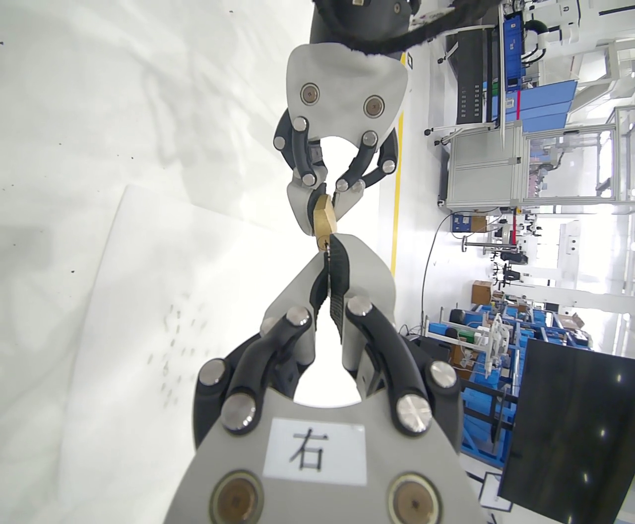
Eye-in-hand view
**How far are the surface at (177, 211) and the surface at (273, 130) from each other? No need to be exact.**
As the crow flies, the surface at (177, 211) to the surface at (273, 130) is 17 cm.

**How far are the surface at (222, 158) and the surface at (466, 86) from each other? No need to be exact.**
As the crow flies, the surface at (222, 158) to the surface at (466, 86) is 322 cm.

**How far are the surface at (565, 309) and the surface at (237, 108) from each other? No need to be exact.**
As the crow flies, the surface at (565, 309) to the surface at (237, 108) is 749 cm.

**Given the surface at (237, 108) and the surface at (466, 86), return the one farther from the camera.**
Between the surface at (237, 108) and the surface at (466, 86), the more distant from the lens is the surface at (466, 86).

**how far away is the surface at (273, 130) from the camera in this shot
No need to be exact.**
Relative to the camera, the surface at (273, 130) sits at a depth of 31 cm.

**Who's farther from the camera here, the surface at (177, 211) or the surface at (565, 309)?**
Of the surface at (177, 211) and the surface at (565, 309), the one farther from the camera is the surface at (565, 309).

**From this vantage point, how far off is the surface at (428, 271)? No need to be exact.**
The camera is separated from the surface at (428, 271) by 300 cm.

